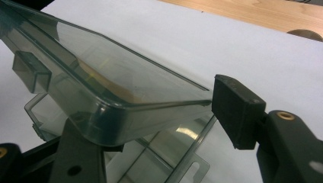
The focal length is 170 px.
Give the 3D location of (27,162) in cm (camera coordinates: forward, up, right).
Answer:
(6.1, -2.6, -5.0)

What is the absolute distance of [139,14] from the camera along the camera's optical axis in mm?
328

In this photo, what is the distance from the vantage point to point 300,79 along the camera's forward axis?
188mm

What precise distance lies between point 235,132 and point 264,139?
0.55 inches

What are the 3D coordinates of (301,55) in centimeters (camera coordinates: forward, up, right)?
(20.3, 4.4, 17.4)

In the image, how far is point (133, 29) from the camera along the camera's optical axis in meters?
0.308

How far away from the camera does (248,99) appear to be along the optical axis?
0.246 ft

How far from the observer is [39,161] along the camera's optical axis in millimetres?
64

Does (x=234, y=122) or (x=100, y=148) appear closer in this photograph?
(x=100, y=148)

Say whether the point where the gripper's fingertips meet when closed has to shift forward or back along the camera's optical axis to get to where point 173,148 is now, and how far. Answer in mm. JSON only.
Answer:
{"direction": "forward", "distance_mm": 69}

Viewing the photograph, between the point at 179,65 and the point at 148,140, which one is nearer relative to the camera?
the point at 148,140

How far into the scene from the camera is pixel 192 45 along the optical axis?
0.253 meters

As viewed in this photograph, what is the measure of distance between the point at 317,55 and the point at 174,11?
22.3 centimetres

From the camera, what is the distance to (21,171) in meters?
0.058

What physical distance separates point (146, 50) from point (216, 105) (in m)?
0.197

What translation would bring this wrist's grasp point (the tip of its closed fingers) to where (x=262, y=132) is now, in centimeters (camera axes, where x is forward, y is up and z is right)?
(-4.0, -1.2, 3.6)

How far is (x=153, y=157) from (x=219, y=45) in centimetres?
17.8

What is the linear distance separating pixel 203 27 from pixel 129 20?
0.149 m

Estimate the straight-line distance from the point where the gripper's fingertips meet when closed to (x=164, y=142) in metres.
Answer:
0.090

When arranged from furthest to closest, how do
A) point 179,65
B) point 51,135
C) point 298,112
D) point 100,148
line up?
point 179,65 > point 51,135 > point 298,112 > point 100,148

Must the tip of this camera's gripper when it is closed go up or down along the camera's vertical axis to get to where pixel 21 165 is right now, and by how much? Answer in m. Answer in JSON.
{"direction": "down", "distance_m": 0.020}

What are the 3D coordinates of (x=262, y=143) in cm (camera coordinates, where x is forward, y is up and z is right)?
(7.2, -2.3, 4.4)

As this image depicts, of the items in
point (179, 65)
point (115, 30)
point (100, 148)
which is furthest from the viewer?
point (115, 30)

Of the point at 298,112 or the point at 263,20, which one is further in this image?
the point at 263,20

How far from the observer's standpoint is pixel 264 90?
0.191 meters

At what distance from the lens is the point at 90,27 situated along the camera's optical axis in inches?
13.44

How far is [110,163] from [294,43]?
0.273 m
